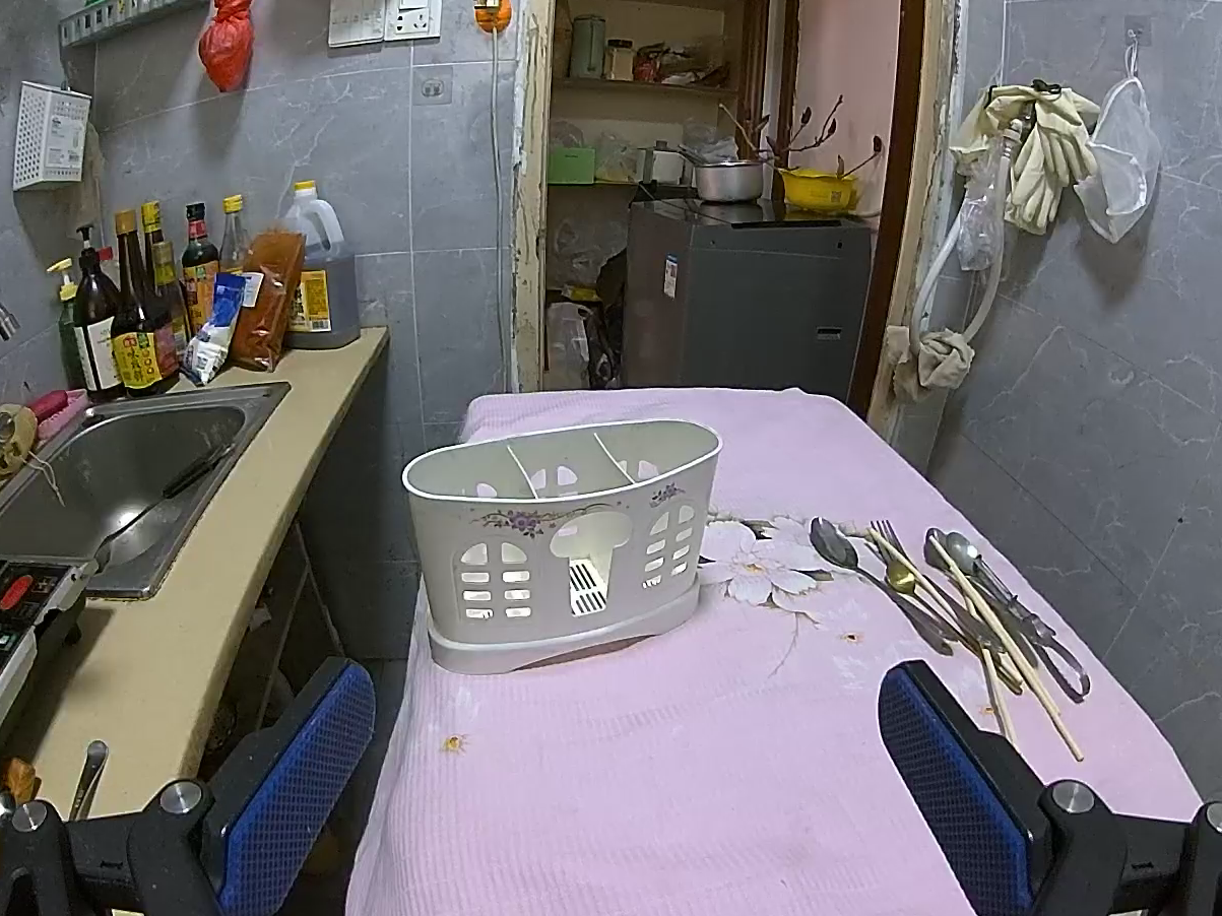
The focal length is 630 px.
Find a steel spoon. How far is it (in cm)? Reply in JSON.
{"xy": [831, 543], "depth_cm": 49.3}
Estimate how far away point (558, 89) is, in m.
1.88
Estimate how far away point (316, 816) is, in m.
0.08
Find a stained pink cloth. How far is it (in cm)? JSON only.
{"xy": [662, 864], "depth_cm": 26.4}
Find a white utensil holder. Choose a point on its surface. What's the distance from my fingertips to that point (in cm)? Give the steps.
Where the fingertips would meet: at (626, 649), depth ~ 13.1 cm
White utensil holder: at (555, 543), depth ~ 33.5 cm
Ahead = object depth - fingertip depth = 33.5 - 13.1 = 20.4 cm
Right of the fingertips ~ -3.9 cm
Down from the fingertips ~ -0.4 cm
Distance = sqrt(ahead**2 + right**2 + down**2) = sqrt(20.4**2 + (-3.9)**2 + (-0.4)**2) = 20.8 cm
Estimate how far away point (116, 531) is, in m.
0.63
